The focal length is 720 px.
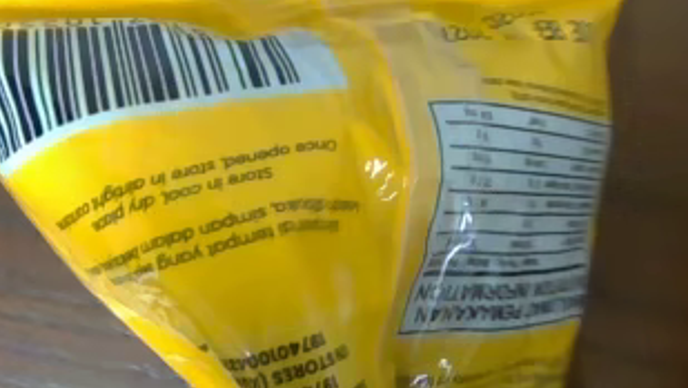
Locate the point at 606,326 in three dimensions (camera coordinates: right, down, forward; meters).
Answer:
(0.052, 0.026, 0.142)

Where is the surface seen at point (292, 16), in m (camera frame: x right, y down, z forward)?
(-0.007, -0.026, 0.106)

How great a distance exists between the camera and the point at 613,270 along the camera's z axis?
14.3 cm

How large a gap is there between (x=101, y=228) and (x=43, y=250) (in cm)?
7.0

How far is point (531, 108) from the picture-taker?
0.376 feet

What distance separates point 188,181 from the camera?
0.08 m

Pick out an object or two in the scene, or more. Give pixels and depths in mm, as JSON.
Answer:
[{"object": "yellow snack packet", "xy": [292, 192], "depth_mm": 87}]

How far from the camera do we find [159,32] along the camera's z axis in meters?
0.09

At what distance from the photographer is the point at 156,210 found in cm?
8.3

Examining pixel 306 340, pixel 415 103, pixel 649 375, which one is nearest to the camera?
pixel 306 340

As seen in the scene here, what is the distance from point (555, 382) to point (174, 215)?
7.0cm

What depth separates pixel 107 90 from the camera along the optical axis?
8.5 centimetres

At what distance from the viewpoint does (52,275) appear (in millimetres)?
144

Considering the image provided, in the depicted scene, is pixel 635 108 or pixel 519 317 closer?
pixel 519 317

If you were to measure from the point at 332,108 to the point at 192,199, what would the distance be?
2.2 cm

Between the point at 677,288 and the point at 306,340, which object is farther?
the point at 677,288

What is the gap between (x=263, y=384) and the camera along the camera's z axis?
0.08m
